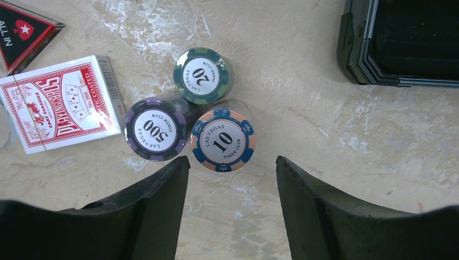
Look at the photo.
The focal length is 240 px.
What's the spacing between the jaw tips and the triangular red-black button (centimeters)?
20.2 cm

